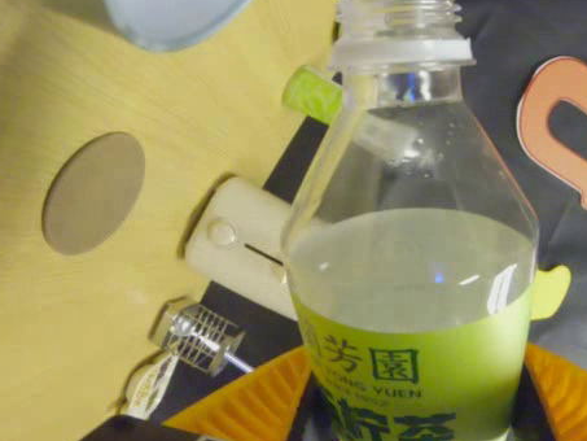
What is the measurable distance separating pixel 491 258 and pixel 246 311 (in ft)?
2.355

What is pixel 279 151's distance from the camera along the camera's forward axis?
2.313 feet

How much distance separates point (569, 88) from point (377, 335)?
0.860 meters

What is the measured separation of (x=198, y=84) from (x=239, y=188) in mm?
162

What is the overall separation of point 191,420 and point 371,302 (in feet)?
0.205

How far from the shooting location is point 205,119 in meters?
0.397

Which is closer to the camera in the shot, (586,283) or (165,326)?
(165,326)

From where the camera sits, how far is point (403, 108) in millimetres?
83

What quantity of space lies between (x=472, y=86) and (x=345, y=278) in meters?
0.748

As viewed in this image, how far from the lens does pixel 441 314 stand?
0.250 feet

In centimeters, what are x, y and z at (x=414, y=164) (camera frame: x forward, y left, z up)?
(8.1, -2.4, 1.3)

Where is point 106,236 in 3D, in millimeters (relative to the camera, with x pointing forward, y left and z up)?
(332, 163, -20)

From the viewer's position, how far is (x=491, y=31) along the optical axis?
66.9cm

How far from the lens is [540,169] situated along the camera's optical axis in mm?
701

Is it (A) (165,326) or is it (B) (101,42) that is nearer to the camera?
(B) (101,42)

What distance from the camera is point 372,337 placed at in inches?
3.22

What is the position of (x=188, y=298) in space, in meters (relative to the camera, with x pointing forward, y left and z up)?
(0.617, 0.167, -0.136)

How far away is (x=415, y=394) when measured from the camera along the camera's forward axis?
0.279ft

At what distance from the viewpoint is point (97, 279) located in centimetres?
35.6

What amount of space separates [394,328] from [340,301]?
0.041 ft

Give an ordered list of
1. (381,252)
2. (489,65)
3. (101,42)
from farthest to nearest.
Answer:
(489,65) > (101,42) > (381,252)

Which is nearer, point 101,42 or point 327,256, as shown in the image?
point 327,256

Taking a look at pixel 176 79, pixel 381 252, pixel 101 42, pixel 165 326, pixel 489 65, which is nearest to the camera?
pixel 381 252
